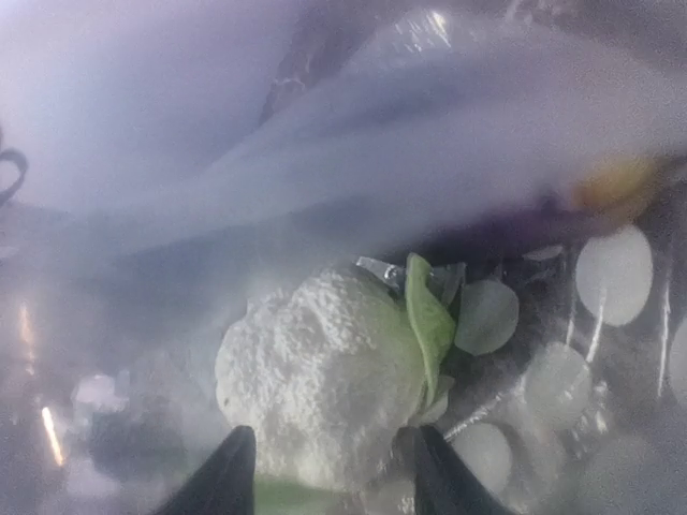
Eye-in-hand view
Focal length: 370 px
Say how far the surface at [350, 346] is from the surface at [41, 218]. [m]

0.463m

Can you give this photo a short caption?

Gripper reaching for a vegetable amid clear plastic

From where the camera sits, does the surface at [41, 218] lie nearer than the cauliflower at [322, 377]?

No

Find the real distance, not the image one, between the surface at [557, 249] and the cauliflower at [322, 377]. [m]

0.092m

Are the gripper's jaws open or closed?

Open

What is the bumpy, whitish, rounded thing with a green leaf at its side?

It is a head of cauliflower.

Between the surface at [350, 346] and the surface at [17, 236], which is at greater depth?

The surface at [17, 236]

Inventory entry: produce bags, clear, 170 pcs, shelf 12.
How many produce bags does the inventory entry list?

The entry lists 170 pcs of produce bags.

